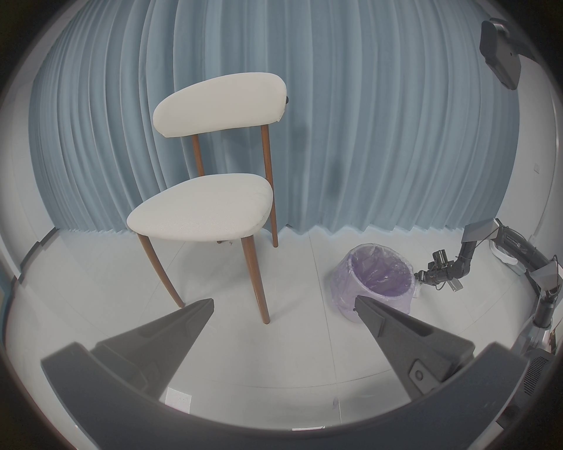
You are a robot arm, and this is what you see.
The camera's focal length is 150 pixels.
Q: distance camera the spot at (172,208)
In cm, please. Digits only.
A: 32.8
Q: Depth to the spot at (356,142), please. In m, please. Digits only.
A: 0.601
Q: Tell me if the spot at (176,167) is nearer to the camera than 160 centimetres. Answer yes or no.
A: Yes
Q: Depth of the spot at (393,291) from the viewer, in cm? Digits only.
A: 41.5
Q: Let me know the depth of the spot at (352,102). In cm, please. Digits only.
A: 50.2
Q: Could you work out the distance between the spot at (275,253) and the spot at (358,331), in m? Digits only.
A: 0.535
